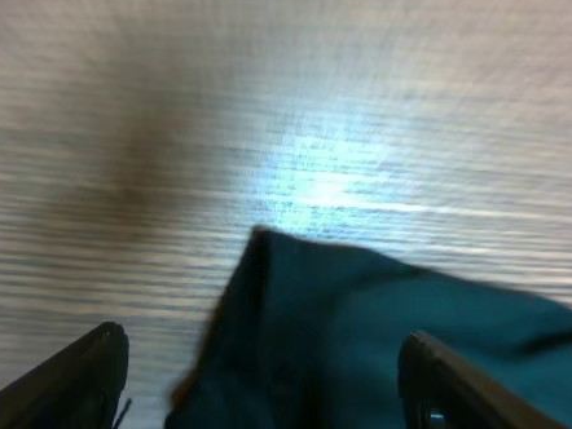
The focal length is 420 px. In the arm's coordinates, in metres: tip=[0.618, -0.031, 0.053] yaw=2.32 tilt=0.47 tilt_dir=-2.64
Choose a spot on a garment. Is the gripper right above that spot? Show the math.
Garment: pixel (324, 305)
Where the gripper would land: (245, 292)
Gap right in the image: about 0.028 m
Gap up in the image: about -0.005 m
Image right, in the arm's axes = (cos(yaw), sin(yaw)) = (cos(2.32), sin(2.32)) = (-0.681, 0.732)
Image up, in the arm's axes = (-sin(yaw), cos(yaw)) = (-0.732, -0.681)
Move = gap right * image right + gap up * image up = 0.028 * (-0.681, 0.732) + (-0.005) * (-0.732, -0.681) = (-0.015, 0.024) m
Goal = tip + move = (0.618, -0.031) + (-0.015, 0.024) = (0.603, -0.007) m
Distance to move = sqrt((-0.015)^2 + 0.024^2) = 0.028 m
Lined up (within 0.02 m)? 0.028 >= 0.02, so no
